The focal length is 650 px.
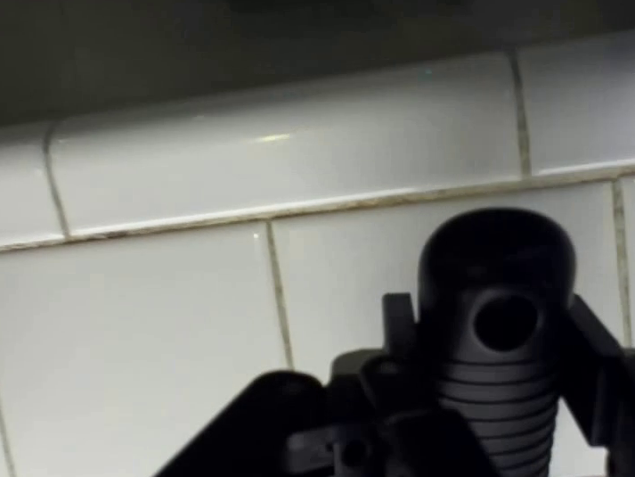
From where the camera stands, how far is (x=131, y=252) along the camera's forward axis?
0.760 feet

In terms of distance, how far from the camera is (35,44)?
49.01 inches

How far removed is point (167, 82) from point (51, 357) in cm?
103.7

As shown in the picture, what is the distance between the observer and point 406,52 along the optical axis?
1.134m

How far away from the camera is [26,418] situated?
24.8 centimetres

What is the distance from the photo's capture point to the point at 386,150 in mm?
211

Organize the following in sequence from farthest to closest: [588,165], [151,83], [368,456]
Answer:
[151,83] → [588,165] → [368,456]

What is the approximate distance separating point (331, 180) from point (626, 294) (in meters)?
0.103

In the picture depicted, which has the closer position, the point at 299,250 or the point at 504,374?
the point at 504,374

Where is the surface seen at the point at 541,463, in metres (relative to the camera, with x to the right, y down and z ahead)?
(0.056, 0.056, 0.158)

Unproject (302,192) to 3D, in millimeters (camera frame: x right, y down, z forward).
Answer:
(-5, -15, 217)

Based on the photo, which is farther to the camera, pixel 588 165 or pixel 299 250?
pixel 299 250

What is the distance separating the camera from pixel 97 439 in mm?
244

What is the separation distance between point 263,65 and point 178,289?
3.290 feet

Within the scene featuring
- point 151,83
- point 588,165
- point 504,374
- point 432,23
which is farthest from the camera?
point 151,83

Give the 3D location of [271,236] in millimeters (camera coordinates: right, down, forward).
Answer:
(-15, -1, 222)

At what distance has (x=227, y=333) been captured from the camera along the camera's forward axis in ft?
0.754

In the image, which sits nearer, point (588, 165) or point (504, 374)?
point (504, 374)

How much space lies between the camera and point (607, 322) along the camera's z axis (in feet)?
0.682

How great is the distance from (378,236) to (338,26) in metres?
1.001

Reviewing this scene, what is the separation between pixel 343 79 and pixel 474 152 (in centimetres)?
4.9

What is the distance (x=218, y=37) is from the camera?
3.883ft

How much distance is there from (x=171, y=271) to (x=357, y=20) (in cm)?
99.7
